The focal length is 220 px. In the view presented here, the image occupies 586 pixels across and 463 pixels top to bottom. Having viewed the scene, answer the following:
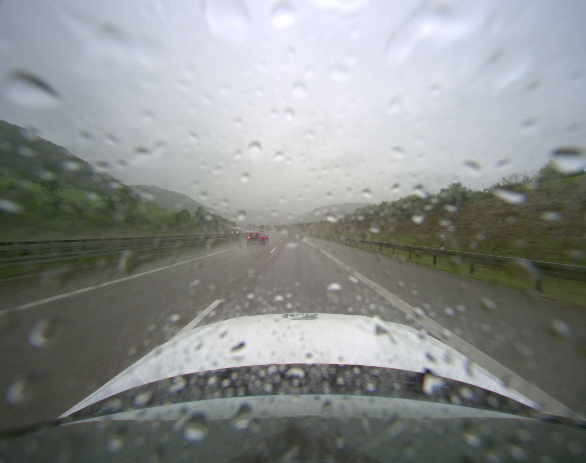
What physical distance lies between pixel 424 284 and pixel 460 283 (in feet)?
3.28

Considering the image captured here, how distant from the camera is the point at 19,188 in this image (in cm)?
2974

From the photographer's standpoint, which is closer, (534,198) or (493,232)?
(493,232)

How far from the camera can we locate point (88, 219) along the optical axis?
37252 millimetres

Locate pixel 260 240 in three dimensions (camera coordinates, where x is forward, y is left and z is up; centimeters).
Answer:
(2018, 337, -91)

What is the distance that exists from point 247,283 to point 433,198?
2451 centimetres

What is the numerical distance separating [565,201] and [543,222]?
2.00 meters

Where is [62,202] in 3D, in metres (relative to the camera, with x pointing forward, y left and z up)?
(35.32, 37.74, 4.37)

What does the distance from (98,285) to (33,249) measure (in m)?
4.63

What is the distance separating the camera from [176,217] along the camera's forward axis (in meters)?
68.6

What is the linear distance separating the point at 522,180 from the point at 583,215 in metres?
12.7

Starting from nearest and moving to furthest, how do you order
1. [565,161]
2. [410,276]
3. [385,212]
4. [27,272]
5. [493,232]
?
[410,276], [27,272], [493,232], [565,161], [385,212]

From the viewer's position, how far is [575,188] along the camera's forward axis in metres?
11.7

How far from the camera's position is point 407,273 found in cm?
762

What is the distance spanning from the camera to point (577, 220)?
9.39 m

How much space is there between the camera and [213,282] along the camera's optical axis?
6758mm

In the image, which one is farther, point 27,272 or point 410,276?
point 27,272

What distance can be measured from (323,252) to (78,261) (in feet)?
43.1

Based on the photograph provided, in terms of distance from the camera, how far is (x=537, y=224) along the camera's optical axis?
1064 centimetres

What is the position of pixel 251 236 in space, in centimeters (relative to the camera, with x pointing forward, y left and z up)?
(2001, 419, -58)

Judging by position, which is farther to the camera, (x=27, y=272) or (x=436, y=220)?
(x=436, y=220)

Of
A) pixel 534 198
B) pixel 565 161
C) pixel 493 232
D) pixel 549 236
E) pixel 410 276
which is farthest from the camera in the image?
pixel 565 161

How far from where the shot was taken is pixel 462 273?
7286 millimetres
